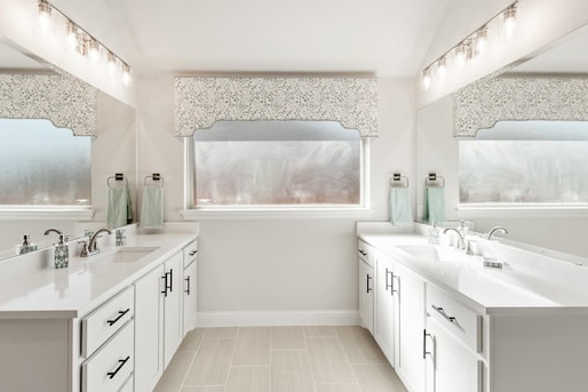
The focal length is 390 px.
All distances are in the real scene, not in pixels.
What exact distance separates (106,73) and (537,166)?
284cm

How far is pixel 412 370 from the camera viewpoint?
229cm

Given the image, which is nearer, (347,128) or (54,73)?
(54,73)

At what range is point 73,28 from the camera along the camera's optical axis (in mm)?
2345

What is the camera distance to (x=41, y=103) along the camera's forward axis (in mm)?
2048

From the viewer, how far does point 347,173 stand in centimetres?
372

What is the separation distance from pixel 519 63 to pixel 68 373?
2.53 metres

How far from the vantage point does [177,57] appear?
3235mm

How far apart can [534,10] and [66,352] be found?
2.63 metres

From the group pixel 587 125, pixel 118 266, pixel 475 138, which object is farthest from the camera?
pixel 475 138

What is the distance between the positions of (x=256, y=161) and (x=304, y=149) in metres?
0.47

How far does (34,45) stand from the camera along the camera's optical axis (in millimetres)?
2032

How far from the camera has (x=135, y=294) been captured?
1990mm

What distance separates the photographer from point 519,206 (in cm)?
215

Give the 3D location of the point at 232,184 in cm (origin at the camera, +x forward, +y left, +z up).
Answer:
(366, 58, 11)

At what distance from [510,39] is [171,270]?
8.29 feet

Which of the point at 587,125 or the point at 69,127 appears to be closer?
the point at 587,125

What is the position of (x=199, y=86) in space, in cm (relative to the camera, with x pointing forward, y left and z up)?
(339, 83, 97)

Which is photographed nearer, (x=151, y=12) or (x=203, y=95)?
(x=151, y=12)

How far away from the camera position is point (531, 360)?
4.91ft

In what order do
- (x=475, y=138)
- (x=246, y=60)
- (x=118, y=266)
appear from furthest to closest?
(x=246, y=60) → (x=475, y=138) → (x=118, y=266)

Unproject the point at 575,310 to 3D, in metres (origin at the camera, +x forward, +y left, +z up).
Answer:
(1.49, -1.03, -0.42)

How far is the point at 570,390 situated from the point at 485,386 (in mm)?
312
